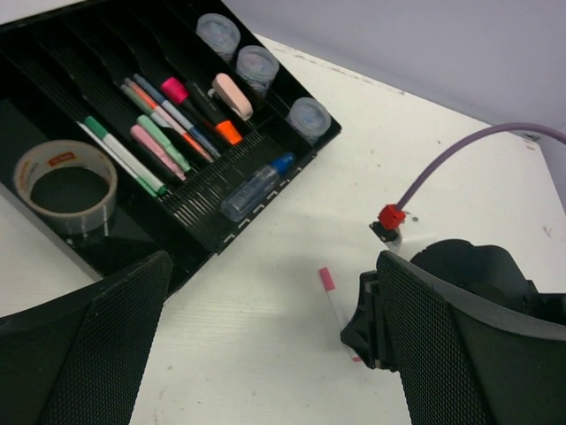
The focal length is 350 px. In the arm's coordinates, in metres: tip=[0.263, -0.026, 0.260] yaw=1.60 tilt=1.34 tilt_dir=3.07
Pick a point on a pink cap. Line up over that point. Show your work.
Pink cap: at (172, 88)
Where the gripper would land: (179, 341)
Offset right in the picture: about -0.057 m
Offset up in the picture: about 0.306 m
Picture right, in the arm's axes = (cos(yaw), sin(yaw)) = (cos(1.60), sin(1.60)) = (-0.029, 1.000)
Picture up, in the arm's axes = (-sin(yaw), cos(yaw)) = (-1.000, -0.029)
Move = offset right * picture right + offset up * picture up = -0.057 * (-0.029, 1.000) + 0.306 * (-1.000, -0.029) = (-0.304, -0.066) m
Goal = tip + move = (0.263, -0.026) + (-0.304, -0.066) = (-0.041, -0.092) m
Length of the move = sqrt((-0.304)^2 + (-0.066)^2) = 0.311 m
Lined up to begin with (within 0.02 m)? 0.311 >= 0.02, so no
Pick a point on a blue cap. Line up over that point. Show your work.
Blue cap: at (281, 164)
Where the gripper would land: (179, 341)
Offset right in the picture: about 0.097 m
Offset up in the picture: about 0.225 m
Picture right, in the arm's axes = (cos(yaw), sin(yaw)) = (cos(1.60), sin(1.60)) = (-0.029, 1.000)
Picture up, in the arm's axes = (-sin(yaw), cos(yaw)) = (-1.000, -0.029)
Move = offset right * picture right + offset up * picture up = 0.097 * (-0.029, 1.000) + 0.225 * (-1.000, -0.029) = (-0.228, 0.090) m
Goal = tip + move = (0.263, -0.026) + (-0.228, 0.090) = (0.035, 0.064) m
Length of the move = sqrt((-0.228)^2 + 0.090^2) = 0.245 m
Lined up to begin with (within 0.02 m)? 0.245 >= 0.02, so no
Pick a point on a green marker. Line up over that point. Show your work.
Green marker: at (144, 121)
Where the gripper would land: (179, 341)
Offset right in the picture: about -0.078 m
Offset up in the picture: about 0.236 m
Picture right, in the arm's axes = (cos(yaw), sin(yaw)) = (cos(1.60), sin(1.60)) = (-0.029, 1.000)
Picture up, in the arm's axes = (-sin(yaw), cos(yaw)) = (-1.000, -0.029)
Move = offset right * picture right + offset up * picture up = -0.078 * (-0.029, 1.000) + 0.236 * (-1.000, -0.029) = (-0.234, -0.085) m
Goal = tip + move = (0.263, -0.026) + (-0.234, -0.085) = (0.029, -0.111) m
Length of the move = sqrt((-0.234)^2 + (-0.085)^2) = 0.249 m
Lined up to begin with (within 0.02 m)? 0.249 >= 0.02, so no
